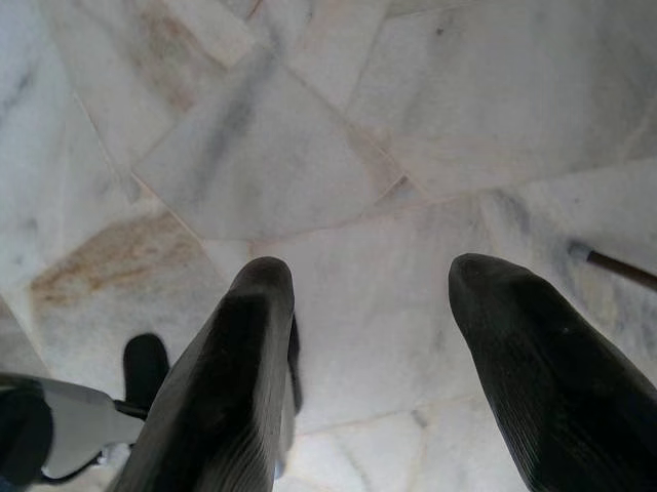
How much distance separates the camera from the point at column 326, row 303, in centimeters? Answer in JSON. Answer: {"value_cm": 68.0}
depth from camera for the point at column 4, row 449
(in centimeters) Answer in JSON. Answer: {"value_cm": 30.6}
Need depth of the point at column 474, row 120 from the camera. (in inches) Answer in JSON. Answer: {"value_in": 27.9}
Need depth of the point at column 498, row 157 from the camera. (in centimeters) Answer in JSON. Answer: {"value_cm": 70.4}
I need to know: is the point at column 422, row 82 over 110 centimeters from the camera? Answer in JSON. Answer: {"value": false}
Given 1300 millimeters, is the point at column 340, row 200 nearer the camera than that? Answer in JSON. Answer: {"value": true}
